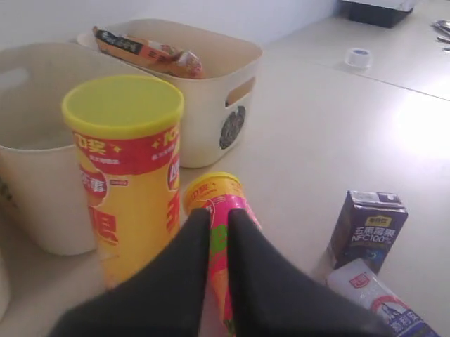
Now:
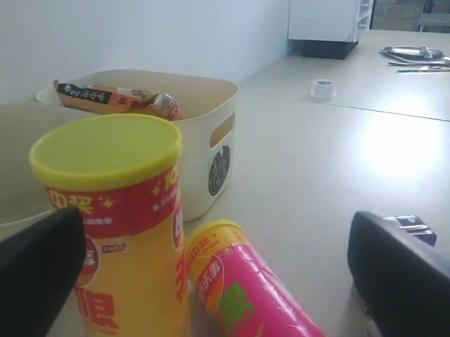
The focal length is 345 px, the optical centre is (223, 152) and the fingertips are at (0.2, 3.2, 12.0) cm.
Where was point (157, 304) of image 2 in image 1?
[149, 229]
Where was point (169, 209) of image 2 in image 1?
[166, 160]
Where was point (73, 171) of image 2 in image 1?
[93, 122]
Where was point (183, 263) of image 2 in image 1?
[176, 202]
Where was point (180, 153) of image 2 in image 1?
[180, 116]
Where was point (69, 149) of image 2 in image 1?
[94, 103]
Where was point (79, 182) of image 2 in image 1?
[96, 131]
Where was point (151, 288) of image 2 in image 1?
[146, 217]
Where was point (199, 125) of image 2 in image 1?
[216, 85]
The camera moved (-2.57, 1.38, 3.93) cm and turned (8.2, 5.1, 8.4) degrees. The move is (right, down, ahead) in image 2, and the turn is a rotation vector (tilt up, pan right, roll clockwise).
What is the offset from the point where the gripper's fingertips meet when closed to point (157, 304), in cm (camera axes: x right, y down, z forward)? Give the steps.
Same point in image 1: (149, 229)
Lens distortion: small
Corrected for the turn = (149, 229) rotated by (-8.2, -5.1, -8.4) degrees = (129, 298)
Disparity in x = 129 − 157 = -28 px
Pixels from centre = 129 − 223 = -94 px
Depth = (focal length × move right − pixels from centre × move ahead) ÷ disparity = (345 × (-2.57) − (-94) × 3.93) ÷ (-28) = (-886.65 − (-369.42)) ÷ (-28) = -517.23 ÷ (-28) = 18.5 cm
Right of the camera ≈ -3.5 cm
Down from the camera ≈ 8.0 cm
From the fingertips = (right, down, depth) − fingertips = (-3.5, 8.0, 18.5) − (0.2, 3.2, 12.0) = (-3.7, 4.8, 6.5) cm
Is that point where the fingertips would close? no
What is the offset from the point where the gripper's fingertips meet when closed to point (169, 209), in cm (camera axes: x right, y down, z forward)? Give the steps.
Same point in image 1: (166, 160)
Lens distortion: small
Corrected for the turn = (166, 160) rotated by (-8.2, -5.1, -8.4) degrees = (138, 221)
Disparity in x = 138 − 169 = -31 px
Pixels from centre = 138 − 223 = -85 px
Depth = (focal length × move right − pixels from centre × move ahead) ÷ disparity = (345 × (-2.57) − (-85) × 3.93) ÷ (-31) = (-886.65 − (-334.05)) ÷ (-31) = -552.6 ÷ (-31) = 17.8 cm
Right of the camera = (x − centre x) × depth ÷ focal length = (169 − 223) × 17.8 ÷ 345 = -2.8 cm
Down from the camera = (y − centre y) × depth ÷ focal length = (209 − 152) × 17.8 ÷ 345 = 2.9 cm
From the fingertips = (right, down, depth) − fingertips = (-2.8, 2.9, 17.8) − (0.2, 3.2, 12.0) = (-3.0, -0.3, 5.8) cm
Is that point where the fingertips would close? no
